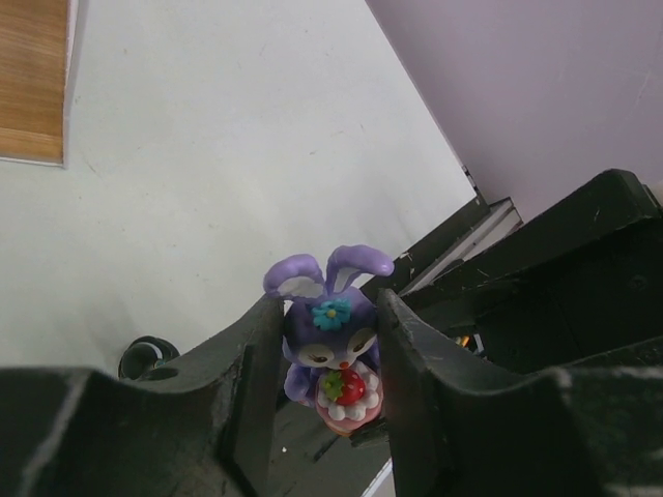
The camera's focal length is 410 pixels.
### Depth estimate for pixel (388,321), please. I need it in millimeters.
approx. 113 millimeters

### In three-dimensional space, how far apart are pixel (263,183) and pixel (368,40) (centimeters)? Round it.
approx. 33 centimeters

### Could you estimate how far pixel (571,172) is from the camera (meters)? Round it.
approx. 0.61 meters

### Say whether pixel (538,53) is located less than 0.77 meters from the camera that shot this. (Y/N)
Y

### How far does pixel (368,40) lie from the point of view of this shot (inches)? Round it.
approx. 24 inches

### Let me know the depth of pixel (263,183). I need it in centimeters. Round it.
approx. 43 centimeters

